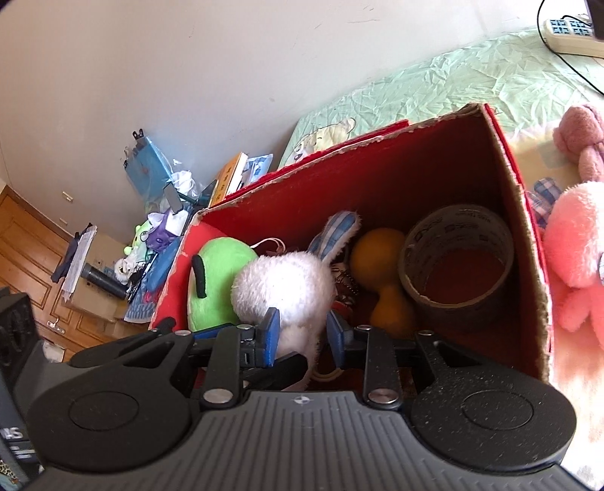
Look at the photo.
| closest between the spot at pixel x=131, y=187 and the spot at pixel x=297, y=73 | the spot at pixel x=297, y=73 |
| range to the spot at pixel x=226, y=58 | 51 cm |
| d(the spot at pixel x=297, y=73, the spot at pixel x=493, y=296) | 57 cm |
